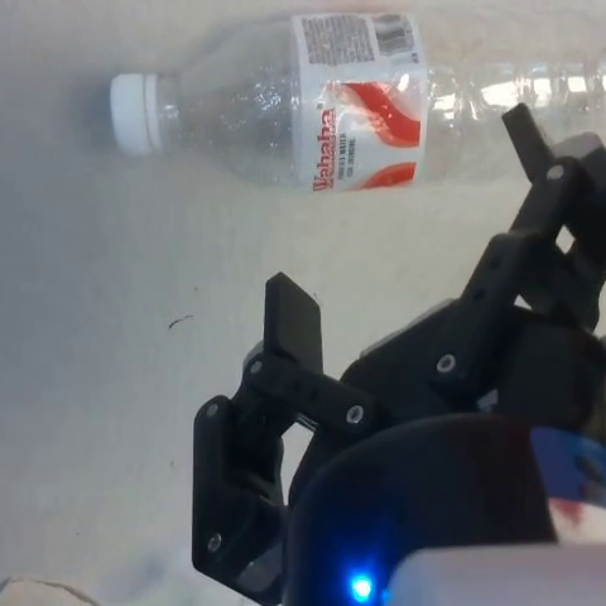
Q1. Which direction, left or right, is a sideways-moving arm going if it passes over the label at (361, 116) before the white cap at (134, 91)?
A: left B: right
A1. A: left

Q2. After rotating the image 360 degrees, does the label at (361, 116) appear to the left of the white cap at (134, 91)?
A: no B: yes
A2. A: no

